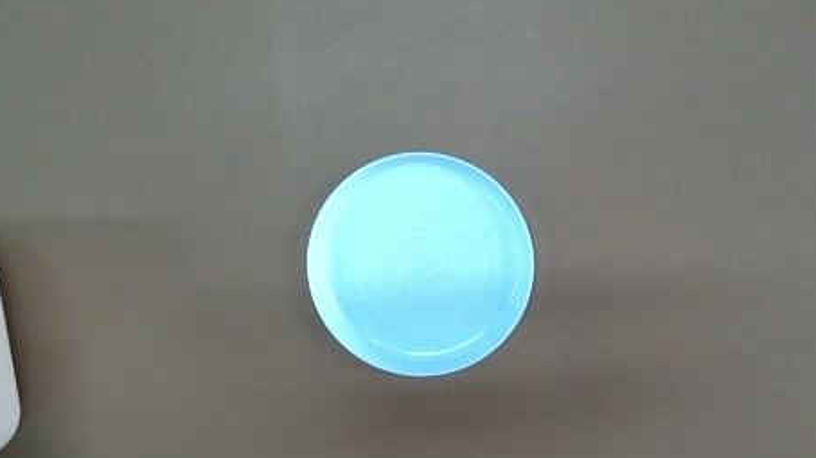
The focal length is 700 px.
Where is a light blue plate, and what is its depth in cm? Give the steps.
Location: (421, 252)
Edge pixels: (308, 264), (532, 264)
Size in the image = 532 - 308 = 224 px
Real size ≈ 18.4 cm
Depth = focal length × real size / size in the image = 700 × 18.4 / 224 = 57.5 cm
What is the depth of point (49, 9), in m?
0.534
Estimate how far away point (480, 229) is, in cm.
57.3
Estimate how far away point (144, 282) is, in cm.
58.4
